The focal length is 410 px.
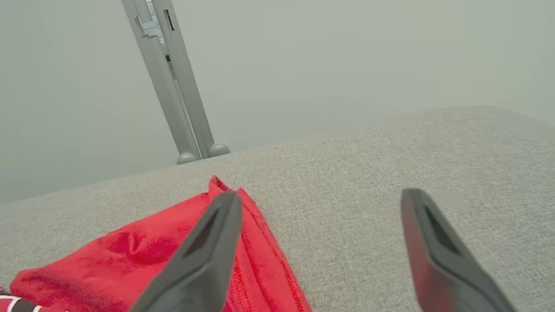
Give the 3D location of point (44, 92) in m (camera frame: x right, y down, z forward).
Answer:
(-0.375, -0.103, 0.678)

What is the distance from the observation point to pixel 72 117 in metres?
0.703

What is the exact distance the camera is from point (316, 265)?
273 mm

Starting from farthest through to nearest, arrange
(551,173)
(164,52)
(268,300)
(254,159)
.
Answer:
1. (164,52)
2. (254,159)
3. (551,173)
4. (268,300)

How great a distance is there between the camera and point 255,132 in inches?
30.33

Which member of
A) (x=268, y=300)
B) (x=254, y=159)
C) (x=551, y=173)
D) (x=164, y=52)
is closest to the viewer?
(x=268, y=300)

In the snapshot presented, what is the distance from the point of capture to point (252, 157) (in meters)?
0.445

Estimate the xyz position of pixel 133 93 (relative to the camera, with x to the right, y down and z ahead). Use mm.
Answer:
(-242, -106, 705)

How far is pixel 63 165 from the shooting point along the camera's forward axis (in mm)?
738

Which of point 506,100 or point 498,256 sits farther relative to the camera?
point 506,100

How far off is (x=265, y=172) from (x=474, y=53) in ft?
1.911

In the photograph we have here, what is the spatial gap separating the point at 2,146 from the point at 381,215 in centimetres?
67.5

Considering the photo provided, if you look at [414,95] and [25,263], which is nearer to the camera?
[25,263]

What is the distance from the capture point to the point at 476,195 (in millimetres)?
312

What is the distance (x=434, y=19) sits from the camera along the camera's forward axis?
2.371 feet

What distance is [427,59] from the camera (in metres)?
0.757

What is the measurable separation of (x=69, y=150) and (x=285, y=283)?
61.3 cm

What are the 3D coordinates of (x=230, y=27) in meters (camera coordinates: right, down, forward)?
(-0.076, -0.211, 0.678)

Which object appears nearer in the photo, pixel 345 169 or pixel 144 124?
pixel 345 169

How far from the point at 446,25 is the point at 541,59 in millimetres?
249

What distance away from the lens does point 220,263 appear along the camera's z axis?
3.54 inches

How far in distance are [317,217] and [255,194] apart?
0.073 meters

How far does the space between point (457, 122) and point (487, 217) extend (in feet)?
0.575
